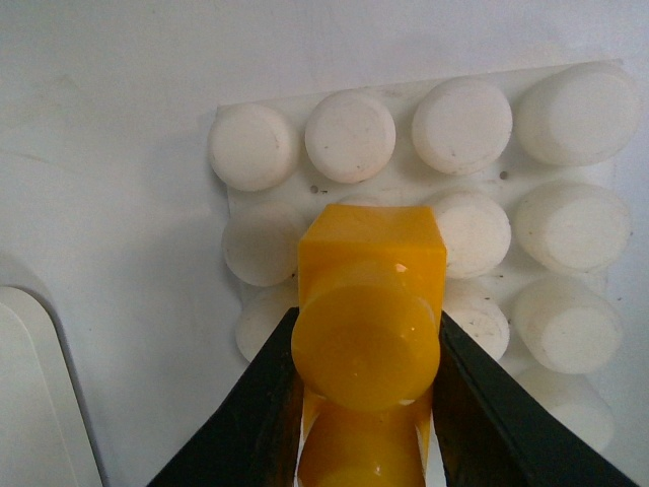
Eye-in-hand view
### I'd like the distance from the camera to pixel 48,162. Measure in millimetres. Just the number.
161

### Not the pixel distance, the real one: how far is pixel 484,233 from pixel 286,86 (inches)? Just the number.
3.1

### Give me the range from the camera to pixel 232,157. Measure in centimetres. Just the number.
11.9

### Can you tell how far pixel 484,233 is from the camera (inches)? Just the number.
4.4

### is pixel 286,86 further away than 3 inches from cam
yep

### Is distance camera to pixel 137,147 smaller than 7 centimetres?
nope

